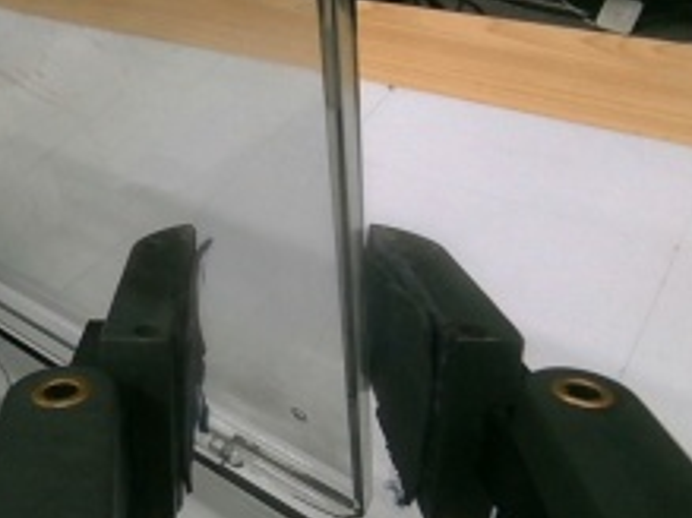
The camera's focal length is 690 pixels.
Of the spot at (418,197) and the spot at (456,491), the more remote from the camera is the spot at (418,197).
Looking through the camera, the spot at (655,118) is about 30.2 cm away.
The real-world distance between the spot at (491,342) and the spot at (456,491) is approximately 1.9 cm.
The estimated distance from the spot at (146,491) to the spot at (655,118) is 28.3 cm.
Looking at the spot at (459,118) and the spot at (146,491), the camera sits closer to the spot at (146,491).
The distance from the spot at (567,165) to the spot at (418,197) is 5.2 cm.
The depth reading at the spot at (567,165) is 25.6 cm.
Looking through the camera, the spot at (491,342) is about 7.5 cm away.
